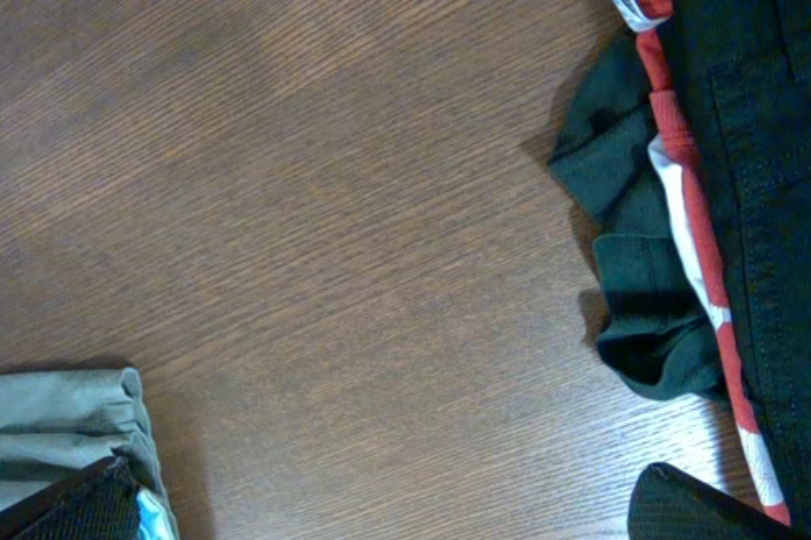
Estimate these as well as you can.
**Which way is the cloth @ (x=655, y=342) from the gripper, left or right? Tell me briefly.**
The cloth @ (x=655, y=342)? right.

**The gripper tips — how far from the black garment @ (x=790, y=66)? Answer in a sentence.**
I estimate 8.4 in.

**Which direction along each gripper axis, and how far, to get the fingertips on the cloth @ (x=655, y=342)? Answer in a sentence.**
Shift 4.8 in right, 1.9 in down and 5.4 in forward.

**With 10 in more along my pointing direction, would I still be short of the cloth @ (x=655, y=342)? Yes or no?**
No.

